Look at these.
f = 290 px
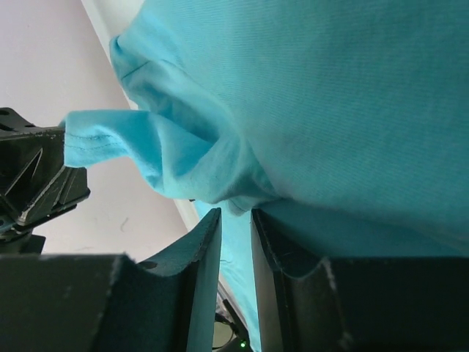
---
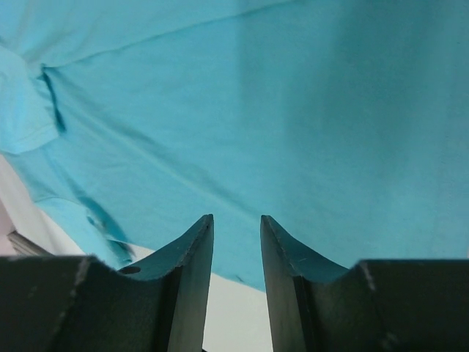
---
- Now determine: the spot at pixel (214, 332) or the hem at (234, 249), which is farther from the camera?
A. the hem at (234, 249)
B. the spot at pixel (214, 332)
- B
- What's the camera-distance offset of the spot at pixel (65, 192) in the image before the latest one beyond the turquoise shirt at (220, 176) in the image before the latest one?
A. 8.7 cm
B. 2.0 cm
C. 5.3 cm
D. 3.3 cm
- A
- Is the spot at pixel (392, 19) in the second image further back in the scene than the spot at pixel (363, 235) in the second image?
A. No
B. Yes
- A
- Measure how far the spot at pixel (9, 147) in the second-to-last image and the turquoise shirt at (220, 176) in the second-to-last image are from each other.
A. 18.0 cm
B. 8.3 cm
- A
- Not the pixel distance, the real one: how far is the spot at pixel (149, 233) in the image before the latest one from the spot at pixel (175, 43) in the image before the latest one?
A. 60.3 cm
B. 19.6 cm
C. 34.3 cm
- A
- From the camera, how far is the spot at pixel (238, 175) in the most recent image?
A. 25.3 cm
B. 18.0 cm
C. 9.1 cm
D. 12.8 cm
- A
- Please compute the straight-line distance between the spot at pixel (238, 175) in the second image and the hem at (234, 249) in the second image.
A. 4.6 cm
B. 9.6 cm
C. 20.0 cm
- B
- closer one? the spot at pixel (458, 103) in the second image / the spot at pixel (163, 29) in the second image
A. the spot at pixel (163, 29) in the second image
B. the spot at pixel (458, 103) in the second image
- B
